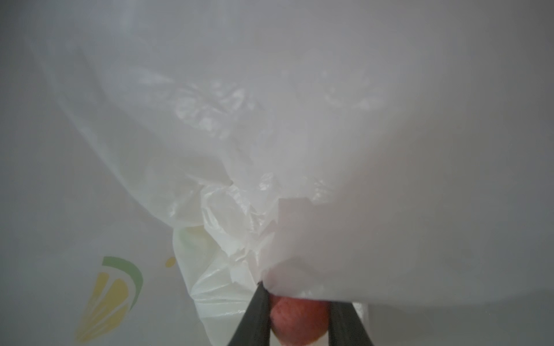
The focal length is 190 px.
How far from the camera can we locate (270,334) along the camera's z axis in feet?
0.226

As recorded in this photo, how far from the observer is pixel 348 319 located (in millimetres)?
67
